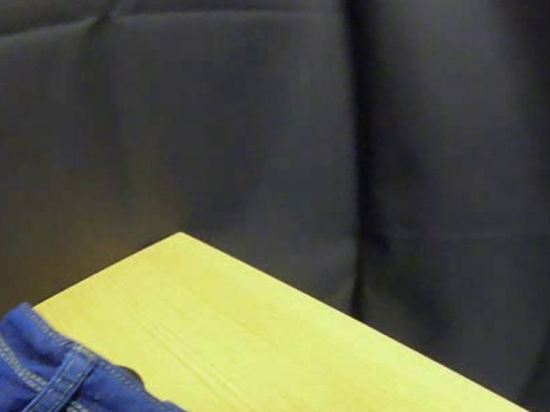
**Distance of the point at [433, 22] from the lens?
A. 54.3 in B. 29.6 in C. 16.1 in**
C.

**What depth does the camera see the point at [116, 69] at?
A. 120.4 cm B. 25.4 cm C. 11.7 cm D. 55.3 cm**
B.

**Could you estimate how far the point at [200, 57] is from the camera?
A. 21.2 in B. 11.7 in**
B.

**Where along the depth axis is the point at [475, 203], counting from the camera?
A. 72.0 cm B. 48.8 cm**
B.

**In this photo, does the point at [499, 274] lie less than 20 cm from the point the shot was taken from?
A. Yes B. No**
B.

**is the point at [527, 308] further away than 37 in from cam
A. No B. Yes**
A.

